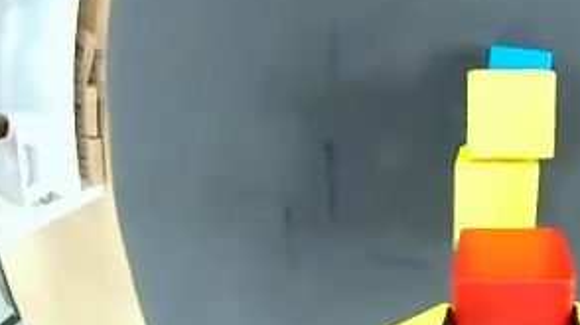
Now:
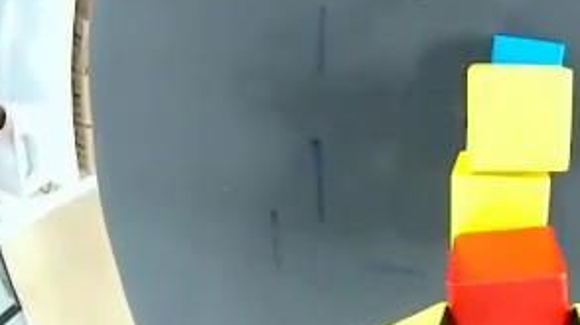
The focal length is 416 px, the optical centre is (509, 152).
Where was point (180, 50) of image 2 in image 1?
[196, 59]
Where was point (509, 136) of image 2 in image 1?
[503, 135]
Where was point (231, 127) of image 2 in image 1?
[246, 131]
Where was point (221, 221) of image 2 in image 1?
[234, 221]
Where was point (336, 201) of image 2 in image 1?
[345, 200]
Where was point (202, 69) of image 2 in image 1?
[217, 77]
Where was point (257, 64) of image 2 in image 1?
[271, 72]
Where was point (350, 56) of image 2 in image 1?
[359, 65]
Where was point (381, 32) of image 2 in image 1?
[388, 43]
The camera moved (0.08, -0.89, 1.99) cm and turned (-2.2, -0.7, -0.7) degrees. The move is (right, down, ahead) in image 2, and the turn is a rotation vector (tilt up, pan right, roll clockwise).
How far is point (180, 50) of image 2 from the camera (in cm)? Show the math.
Match in image 1: (196, 59)
Lens distortion: too large to triangulate
Depth by eye ≈ 18.9 cm
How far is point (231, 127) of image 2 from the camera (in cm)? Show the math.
Match in image 1: (246, 131)
Lens distortion: too large to triangulate
Depth by eye ≈ 20.3 cm
